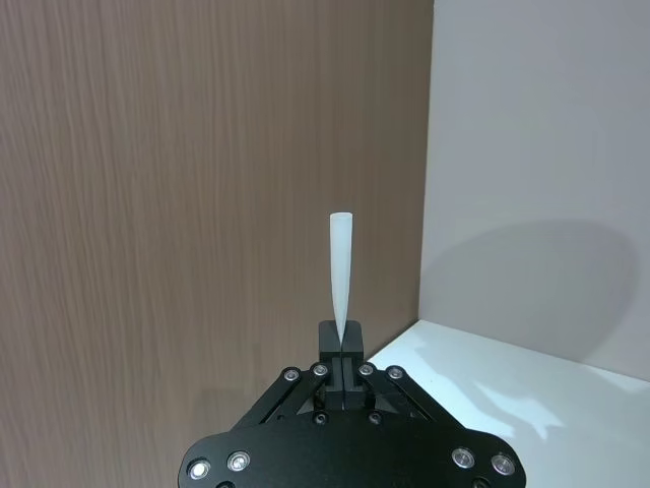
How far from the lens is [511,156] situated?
659 mm

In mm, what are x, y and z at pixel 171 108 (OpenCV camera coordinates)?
(-128, -115, 333)

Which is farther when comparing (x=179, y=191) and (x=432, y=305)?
(x=432, y=305)

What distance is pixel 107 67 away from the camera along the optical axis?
0.947 feet

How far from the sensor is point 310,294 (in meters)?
0.531

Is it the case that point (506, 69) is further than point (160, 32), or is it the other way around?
point (506, 69)

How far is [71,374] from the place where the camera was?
0.303 metres

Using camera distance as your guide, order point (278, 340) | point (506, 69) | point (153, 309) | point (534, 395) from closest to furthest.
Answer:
point (153, 309) < point (278, 340) < point (534, 395) < point (506, 69)

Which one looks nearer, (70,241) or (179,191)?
(70,241)

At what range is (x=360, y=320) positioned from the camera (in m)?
0.649

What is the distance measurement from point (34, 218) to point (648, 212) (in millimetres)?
730

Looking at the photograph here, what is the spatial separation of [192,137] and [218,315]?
178mm

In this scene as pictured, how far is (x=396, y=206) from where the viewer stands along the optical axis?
68.4 centimetres

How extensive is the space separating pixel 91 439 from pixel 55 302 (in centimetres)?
12.4

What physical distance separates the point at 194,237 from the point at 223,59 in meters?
0.166

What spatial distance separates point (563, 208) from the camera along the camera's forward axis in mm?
633

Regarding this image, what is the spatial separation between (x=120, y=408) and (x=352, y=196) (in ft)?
1.250

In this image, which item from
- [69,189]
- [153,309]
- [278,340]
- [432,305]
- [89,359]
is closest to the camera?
[69,189]

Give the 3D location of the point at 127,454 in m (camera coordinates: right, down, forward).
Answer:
(-0.175, 0.186, 0.352)

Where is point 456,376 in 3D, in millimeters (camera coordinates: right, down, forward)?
(212, 209, 638)

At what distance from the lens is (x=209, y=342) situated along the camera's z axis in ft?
1.336

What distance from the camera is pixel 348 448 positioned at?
12.3cm

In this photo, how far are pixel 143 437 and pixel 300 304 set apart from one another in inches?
8.95
